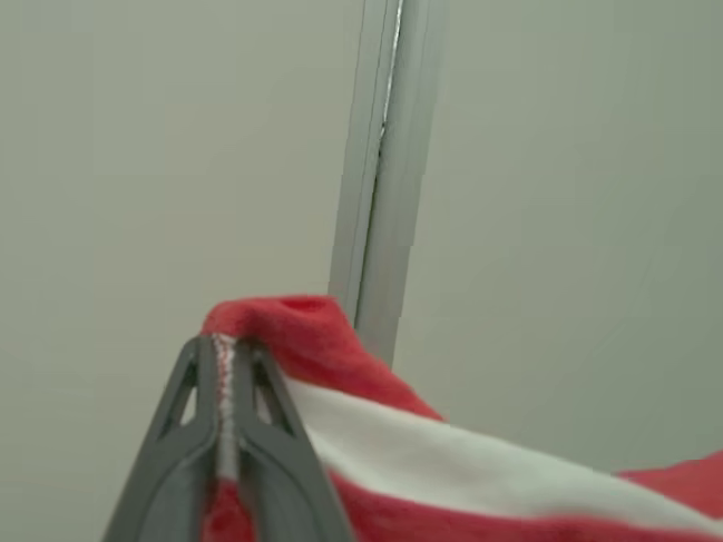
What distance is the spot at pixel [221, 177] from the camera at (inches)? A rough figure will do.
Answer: roughly 18 inches
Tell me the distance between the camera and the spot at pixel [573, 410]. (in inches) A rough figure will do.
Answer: roughly 26 inches
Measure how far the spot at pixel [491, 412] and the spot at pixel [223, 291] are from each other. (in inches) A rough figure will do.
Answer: roughly 13 inches
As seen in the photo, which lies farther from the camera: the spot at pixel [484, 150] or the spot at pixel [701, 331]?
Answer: the spot at pixel [701, 331]
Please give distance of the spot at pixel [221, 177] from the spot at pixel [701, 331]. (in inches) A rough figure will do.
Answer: roughly 22 inches
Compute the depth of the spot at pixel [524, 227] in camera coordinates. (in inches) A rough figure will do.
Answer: roughly 23 inches
